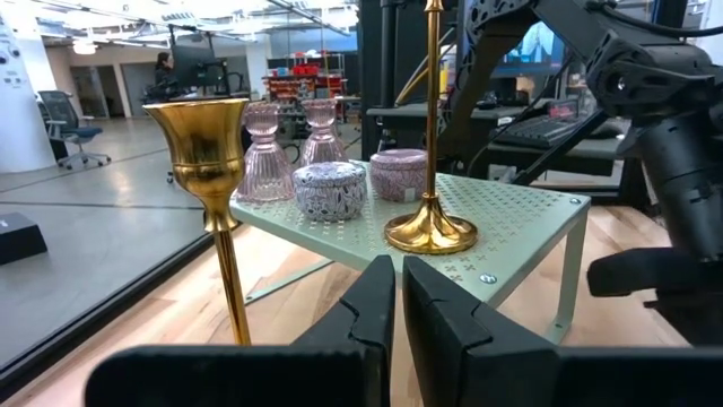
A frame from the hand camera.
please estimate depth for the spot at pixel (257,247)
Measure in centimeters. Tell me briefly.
The depth of the spot at pixel (257,247) is 56.1 centimeters.
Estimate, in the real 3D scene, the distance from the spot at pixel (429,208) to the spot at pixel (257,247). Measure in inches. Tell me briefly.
The distance from the spot at pixel (429,208) to the spot at pixel (257,247) is 14.8 inches.
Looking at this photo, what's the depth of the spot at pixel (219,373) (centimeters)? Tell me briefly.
The range from the camera to the spot at pixel (219,373) is 3.6 centimeters.
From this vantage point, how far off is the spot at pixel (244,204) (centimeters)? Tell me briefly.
The depth of the spot at pixel (244,204) is 37.1 centimeters.
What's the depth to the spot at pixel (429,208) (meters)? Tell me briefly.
Measured from the camera, the spot at pixel (429,208) is 0.256 meters away.
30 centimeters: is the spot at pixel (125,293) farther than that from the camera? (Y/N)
Y
